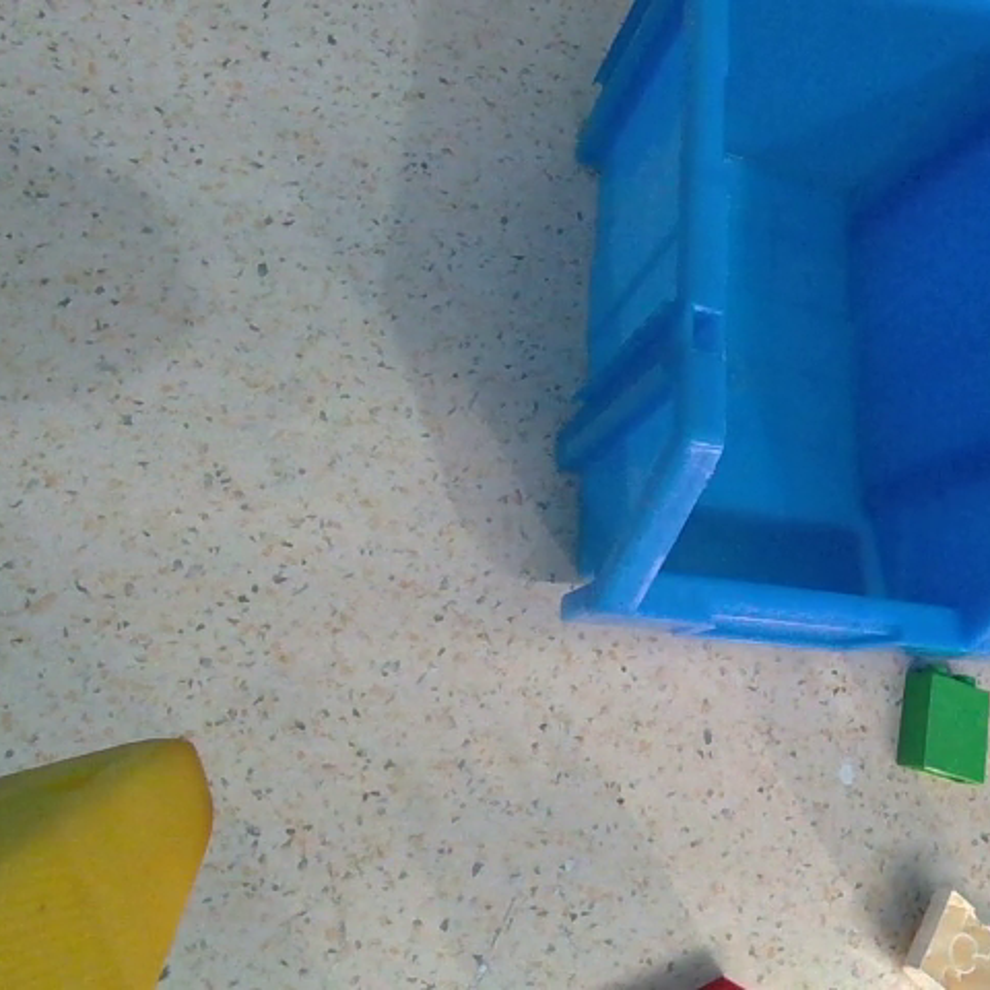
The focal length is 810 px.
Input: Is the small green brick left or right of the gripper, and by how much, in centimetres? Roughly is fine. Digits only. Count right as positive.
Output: +14
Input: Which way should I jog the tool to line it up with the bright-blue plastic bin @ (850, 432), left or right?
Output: right
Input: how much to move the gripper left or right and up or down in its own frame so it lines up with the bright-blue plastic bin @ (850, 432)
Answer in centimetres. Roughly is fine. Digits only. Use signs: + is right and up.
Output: (+11, -6)
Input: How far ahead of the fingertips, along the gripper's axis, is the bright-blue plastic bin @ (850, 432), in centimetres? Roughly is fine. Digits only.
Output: 26
